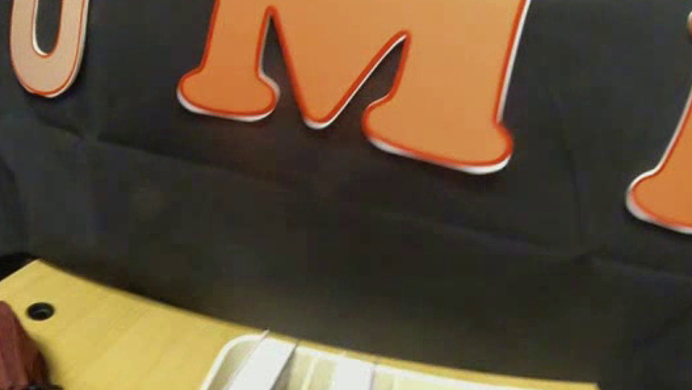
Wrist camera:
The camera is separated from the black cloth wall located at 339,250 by 20.2 in.
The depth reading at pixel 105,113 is 18.8 in.
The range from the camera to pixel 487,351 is 22.5 in.
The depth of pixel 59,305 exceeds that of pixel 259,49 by 6.1 in.
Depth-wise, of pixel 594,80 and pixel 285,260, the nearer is pixel 594,80.
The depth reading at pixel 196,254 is 22.0 in.
